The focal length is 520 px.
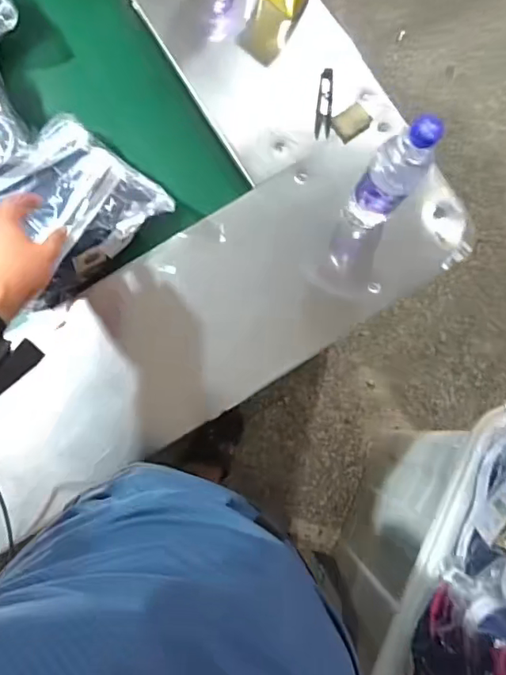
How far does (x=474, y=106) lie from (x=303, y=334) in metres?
1.18

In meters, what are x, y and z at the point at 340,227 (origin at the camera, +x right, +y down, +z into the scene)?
(0.124, -0.157, 0.748)

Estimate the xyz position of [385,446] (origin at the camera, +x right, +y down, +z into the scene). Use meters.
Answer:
(0.353, 0.291, 1.428)

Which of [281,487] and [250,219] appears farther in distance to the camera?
[281,487]

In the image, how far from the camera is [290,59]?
2.517ft

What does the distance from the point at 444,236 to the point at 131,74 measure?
51.7 cm

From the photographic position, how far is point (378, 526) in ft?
3.56

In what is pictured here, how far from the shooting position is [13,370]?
48.4 cm

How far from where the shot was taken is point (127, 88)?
0.76 metres

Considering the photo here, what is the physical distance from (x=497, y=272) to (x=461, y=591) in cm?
102.3

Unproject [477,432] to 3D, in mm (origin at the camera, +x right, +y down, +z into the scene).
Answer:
(329, 138, 788)

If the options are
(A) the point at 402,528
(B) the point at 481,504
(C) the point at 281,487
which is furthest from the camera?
(C) the point at 281,487

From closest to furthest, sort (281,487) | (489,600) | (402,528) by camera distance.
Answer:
(489,600)
(402,528)
(281,487)

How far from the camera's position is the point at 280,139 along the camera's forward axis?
0.75 m

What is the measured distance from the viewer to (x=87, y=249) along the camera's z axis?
25.89 inches

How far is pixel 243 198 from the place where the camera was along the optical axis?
0.74m

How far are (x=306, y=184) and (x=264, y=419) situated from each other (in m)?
0.78

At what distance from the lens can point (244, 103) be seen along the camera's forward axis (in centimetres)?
76.1

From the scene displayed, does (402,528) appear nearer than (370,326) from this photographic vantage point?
Yes

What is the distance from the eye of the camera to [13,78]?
0.76 m

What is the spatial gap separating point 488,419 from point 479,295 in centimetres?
78.4

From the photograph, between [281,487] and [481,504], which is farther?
[281,487]

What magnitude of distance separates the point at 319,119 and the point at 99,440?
551mm
